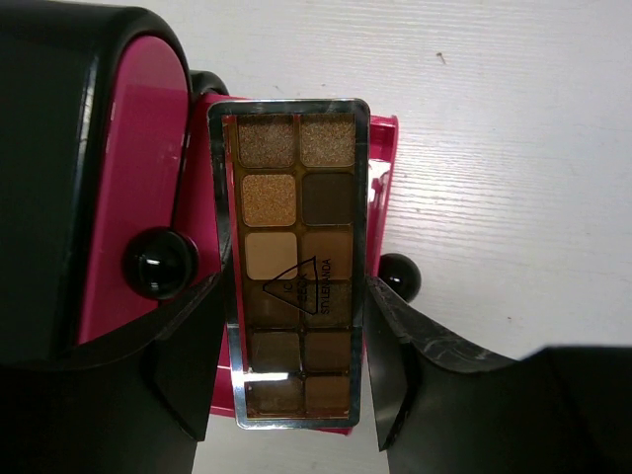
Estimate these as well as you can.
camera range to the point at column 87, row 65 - 129 mm.
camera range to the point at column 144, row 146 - 154 mm.
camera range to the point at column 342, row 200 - 129 mm.
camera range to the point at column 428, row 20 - 289 mm.
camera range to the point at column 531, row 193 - 279 mm.
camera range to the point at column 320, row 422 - 157 mm.
